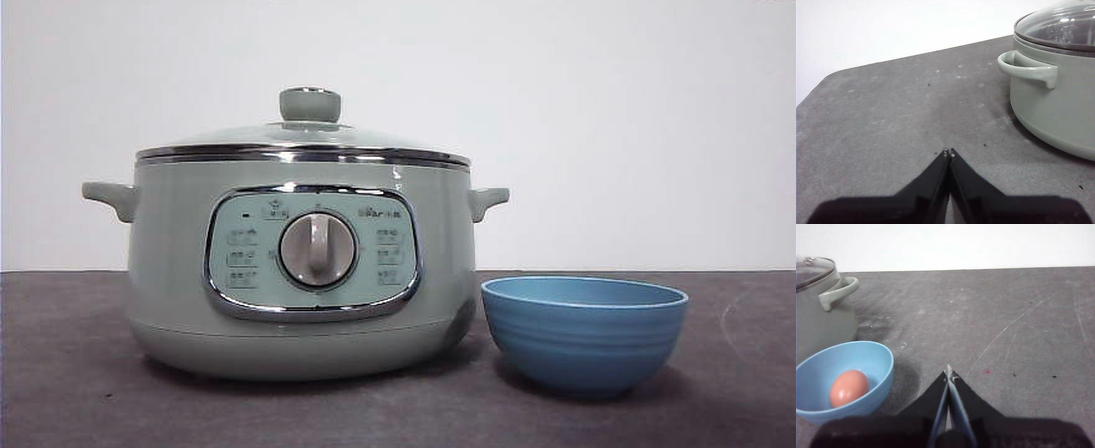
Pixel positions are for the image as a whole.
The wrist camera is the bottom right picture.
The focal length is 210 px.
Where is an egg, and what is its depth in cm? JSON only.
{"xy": [850, 387], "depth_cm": 25.2}
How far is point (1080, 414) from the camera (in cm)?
24.1
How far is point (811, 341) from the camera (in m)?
0.284
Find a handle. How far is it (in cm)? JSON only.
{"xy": [838, 292], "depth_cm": 28.9}
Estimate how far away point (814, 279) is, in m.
0.281
